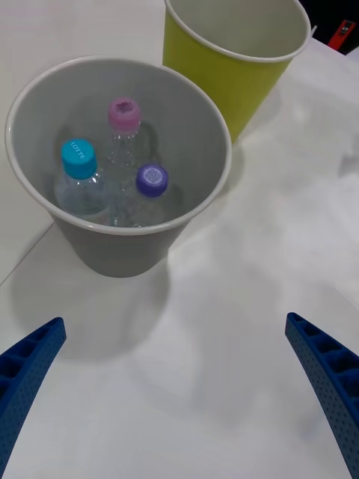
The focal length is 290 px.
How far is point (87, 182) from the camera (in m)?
0.298
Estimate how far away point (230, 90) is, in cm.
40.5
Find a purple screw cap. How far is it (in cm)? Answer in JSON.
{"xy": [152, 180], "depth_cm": 28.3}
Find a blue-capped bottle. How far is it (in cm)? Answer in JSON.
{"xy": [78, 159], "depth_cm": 27.3}
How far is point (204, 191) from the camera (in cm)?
31.5
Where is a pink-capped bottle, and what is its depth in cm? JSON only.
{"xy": [124, 114], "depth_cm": 29.5}
